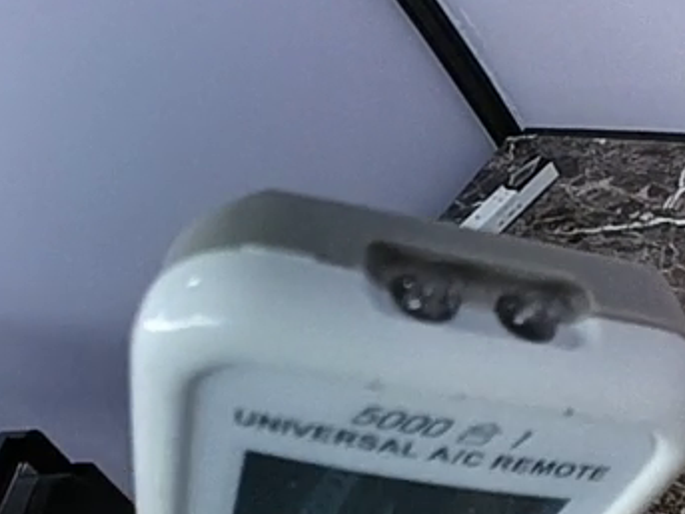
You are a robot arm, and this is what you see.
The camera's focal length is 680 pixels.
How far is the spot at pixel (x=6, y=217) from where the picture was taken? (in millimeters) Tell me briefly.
About 612 millimeters from the camera.
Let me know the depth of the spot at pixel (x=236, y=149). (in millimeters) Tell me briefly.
The spot at pixel (x=236, y=149) sits about 717 millimeters away.
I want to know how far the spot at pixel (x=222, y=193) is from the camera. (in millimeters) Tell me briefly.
The camera is 716 millimeters from the spot at pixel (x=222, y=193).
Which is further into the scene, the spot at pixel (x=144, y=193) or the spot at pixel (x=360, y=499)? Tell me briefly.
My answer is the spot at pixel (x=144, y=193).
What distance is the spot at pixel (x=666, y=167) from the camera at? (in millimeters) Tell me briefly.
The camera is 603 millimeters from the spot at pixel (x=666, y=167).
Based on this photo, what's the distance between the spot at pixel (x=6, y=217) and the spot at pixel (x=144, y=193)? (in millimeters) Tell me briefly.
143 millimeters
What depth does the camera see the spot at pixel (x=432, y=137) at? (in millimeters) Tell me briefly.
Its depth is about 836 millimeters.
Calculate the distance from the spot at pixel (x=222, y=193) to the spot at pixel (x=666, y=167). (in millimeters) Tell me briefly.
Straight line: 452 millimeters.
